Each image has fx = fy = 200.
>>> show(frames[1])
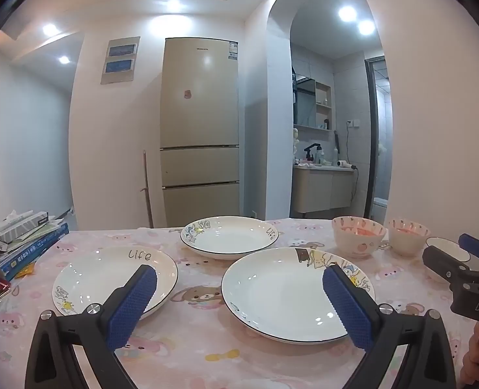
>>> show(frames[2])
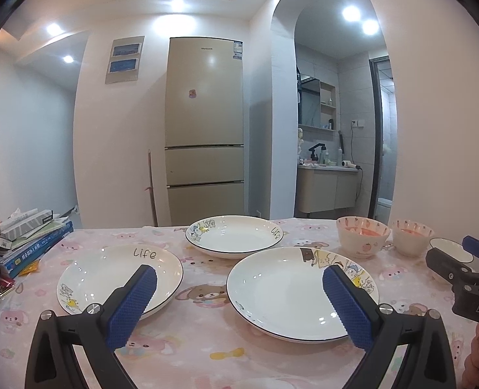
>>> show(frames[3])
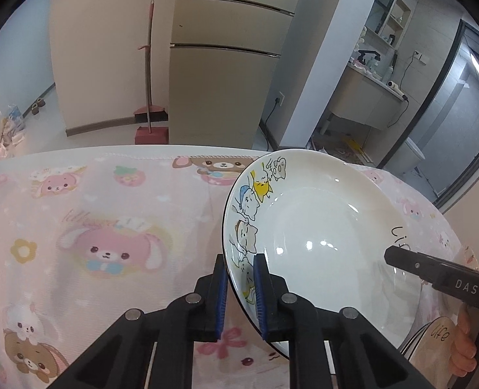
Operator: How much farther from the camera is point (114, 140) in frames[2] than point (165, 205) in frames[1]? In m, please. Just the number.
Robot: 0.22
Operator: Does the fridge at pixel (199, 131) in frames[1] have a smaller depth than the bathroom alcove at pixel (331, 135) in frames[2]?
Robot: yep
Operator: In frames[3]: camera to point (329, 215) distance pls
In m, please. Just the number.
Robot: 0.18
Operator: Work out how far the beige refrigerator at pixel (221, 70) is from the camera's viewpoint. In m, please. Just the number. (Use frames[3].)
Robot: 0.80
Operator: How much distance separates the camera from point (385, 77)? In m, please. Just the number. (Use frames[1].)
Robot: 1.97
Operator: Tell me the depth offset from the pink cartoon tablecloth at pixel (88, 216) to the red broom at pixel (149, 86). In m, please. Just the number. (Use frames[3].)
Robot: 0.82
